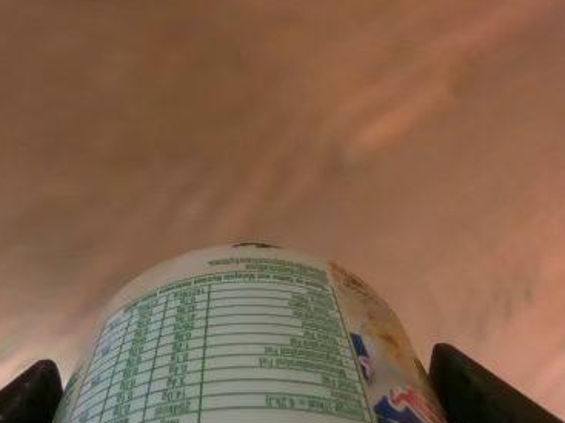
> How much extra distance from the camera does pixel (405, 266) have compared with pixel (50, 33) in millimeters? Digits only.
100
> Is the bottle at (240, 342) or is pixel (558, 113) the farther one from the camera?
pixel (558, 113)
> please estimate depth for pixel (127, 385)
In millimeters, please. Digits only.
68
